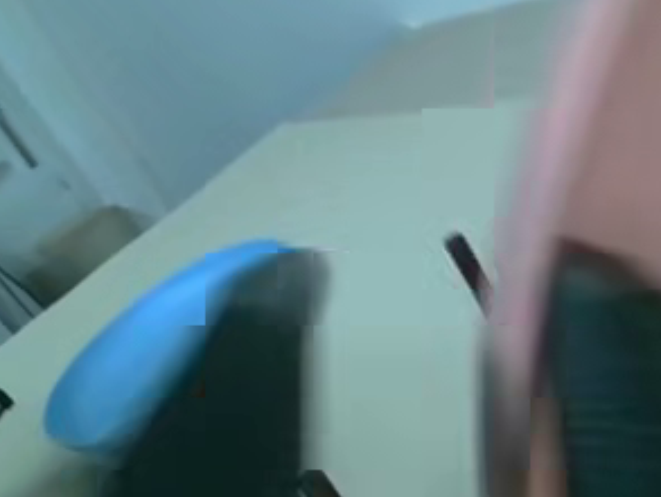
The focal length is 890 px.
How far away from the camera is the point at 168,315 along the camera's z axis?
0.634m

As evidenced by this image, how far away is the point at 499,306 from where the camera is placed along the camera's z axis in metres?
0.088

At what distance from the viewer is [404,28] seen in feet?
3.288

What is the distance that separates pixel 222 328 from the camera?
0.271 feet

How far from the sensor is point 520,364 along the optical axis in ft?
0.285

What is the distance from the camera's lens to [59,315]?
0.809 m

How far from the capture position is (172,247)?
2.621 feet
